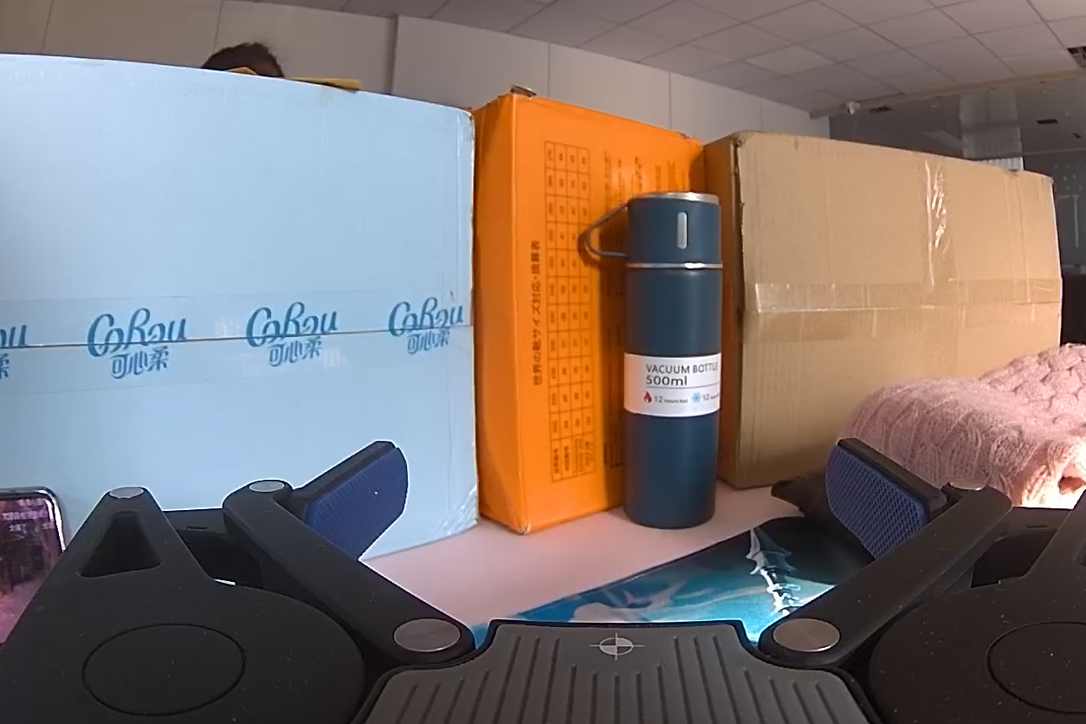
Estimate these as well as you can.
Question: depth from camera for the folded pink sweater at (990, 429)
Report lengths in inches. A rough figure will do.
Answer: Approximately 10 inches.

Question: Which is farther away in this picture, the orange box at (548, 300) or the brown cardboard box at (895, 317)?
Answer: The brown cardboard box.

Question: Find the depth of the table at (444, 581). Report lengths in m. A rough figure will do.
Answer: Approximately 0.33 metres.

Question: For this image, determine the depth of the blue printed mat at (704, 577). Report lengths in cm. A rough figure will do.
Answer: Approximately 34 centimetres.

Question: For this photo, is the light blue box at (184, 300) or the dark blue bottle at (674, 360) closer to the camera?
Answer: The light blue box.

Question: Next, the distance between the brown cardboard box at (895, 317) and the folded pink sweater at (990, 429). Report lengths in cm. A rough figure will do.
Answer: Approximately 27 centimetres.

